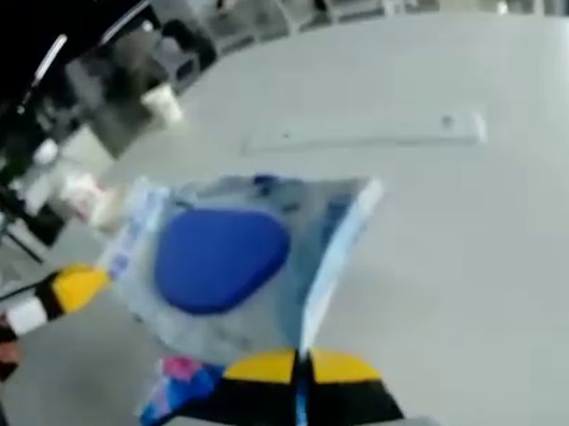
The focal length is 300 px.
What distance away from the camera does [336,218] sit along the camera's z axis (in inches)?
5.60

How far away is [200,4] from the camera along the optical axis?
13.533 feet

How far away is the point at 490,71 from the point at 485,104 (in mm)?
98

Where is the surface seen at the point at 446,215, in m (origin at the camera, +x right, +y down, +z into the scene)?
(0.127, 0.002, 0.210)

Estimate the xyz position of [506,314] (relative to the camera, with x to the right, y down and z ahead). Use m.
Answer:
(0.140, 0.064, 0.142)

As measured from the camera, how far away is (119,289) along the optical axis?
204 mm

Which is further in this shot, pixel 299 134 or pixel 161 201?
pixel 299 134

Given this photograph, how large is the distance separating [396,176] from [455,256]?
0.324ft

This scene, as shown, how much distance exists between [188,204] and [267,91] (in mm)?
367

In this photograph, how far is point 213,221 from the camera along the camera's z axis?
20.5cm

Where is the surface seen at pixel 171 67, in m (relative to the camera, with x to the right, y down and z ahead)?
(-1.164, -1.483, 2.624)

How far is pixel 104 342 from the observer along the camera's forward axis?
26.3 cm

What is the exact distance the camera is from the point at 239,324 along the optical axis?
149mm

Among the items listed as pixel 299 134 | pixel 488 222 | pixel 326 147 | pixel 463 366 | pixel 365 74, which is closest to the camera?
pixel 463 366

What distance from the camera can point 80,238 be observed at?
1.516 feet

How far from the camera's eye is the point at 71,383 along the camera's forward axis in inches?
9.42

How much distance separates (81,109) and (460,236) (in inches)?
238.30

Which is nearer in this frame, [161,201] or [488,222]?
[488,222]

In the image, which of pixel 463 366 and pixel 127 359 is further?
pixel 127 359

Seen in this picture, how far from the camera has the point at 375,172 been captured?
0.27 m

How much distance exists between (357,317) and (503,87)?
0.34 m

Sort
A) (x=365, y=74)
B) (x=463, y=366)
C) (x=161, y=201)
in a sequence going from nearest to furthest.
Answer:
(x=463, y=366) → (x=161, y=201) → (x=365, y=74)

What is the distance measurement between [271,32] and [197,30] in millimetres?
970
